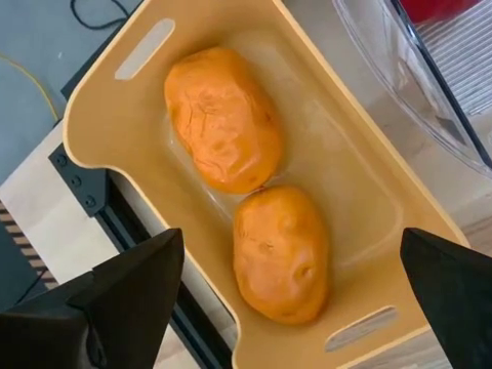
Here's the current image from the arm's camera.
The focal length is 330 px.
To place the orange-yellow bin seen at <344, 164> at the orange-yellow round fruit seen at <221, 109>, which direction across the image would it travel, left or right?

left

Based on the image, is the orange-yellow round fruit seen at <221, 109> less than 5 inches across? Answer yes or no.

yes

